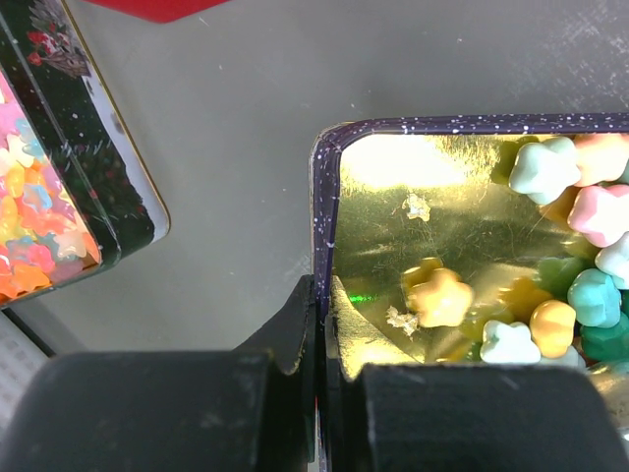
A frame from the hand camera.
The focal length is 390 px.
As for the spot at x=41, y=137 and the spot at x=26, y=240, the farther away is the spot at x=26, y=240.
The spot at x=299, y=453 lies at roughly 7 centimeters from the camera.
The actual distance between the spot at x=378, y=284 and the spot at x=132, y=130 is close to 17 centimeters.
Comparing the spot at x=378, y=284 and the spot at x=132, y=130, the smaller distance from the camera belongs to the spot at x=378, y=284.
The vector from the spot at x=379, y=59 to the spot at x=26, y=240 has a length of 25 centimeters.
